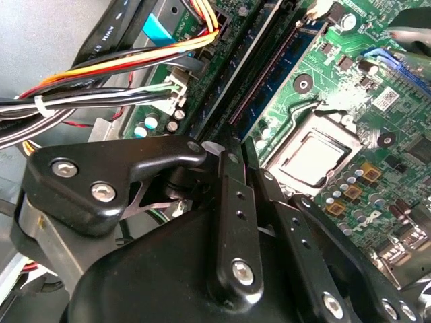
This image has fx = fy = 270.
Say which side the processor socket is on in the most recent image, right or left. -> Right.
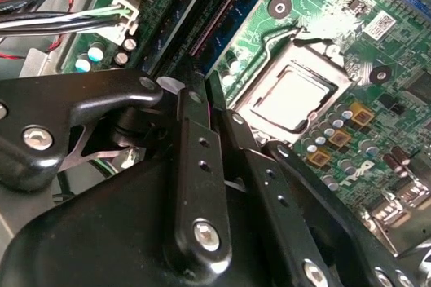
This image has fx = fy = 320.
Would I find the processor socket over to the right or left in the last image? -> Right.
